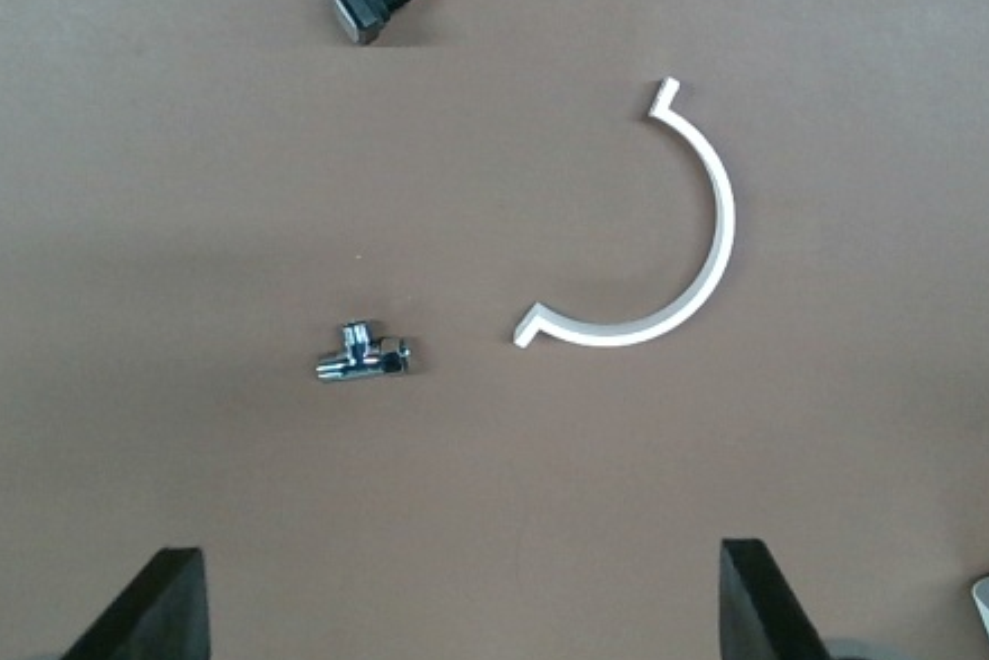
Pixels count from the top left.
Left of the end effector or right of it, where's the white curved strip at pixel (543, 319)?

right

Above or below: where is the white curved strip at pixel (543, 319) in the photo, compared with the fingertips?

above

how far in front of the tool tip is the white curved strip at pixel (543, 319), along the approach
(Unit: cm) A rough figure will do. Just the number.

40

